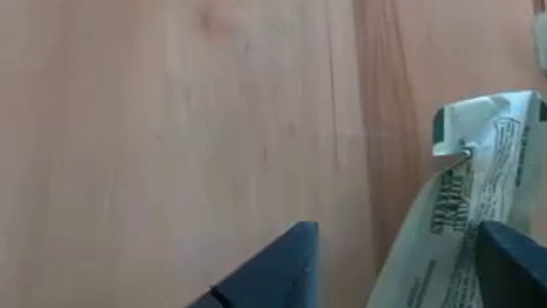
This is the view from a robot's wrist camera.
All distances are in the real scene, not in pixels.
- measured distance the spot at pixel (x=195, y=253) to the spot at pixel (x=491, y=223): 6.0 centimeters
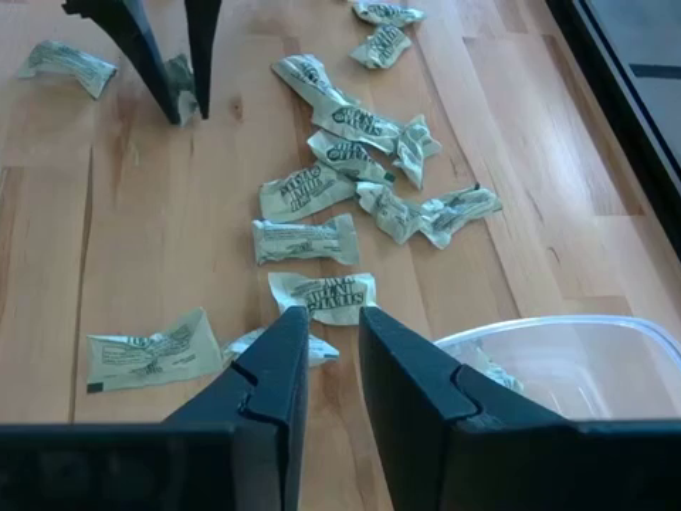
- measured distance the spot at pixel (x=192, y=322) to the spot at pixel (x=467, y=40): 30.3 centimeters
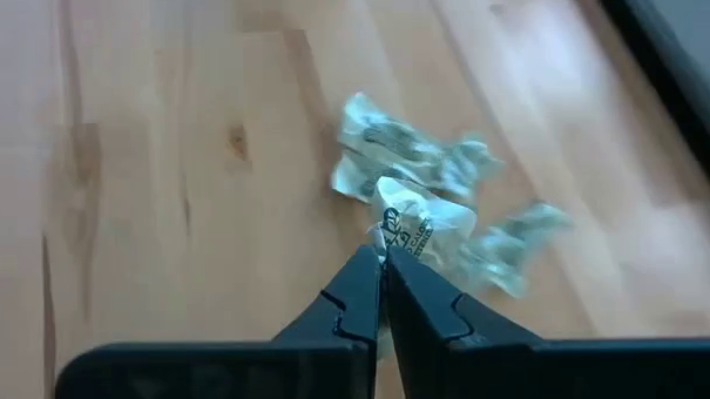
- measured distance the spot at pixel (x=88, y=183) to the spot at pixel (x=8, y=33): 9.1 centimeters
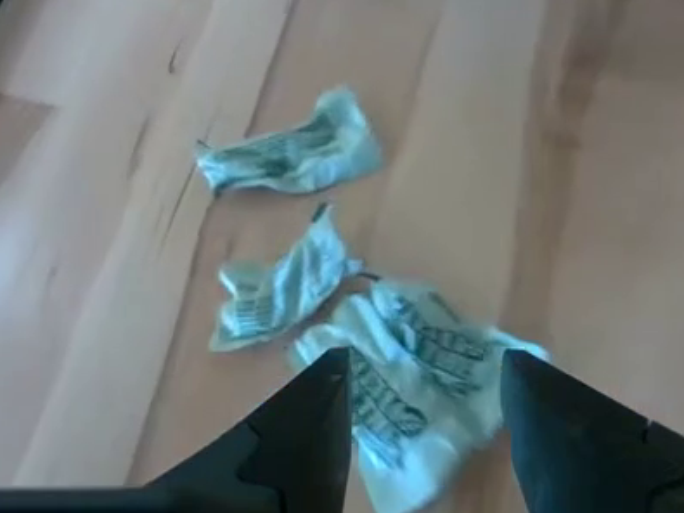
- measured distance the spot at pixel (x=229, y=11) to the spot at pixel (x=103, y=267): 10.5 centimeters
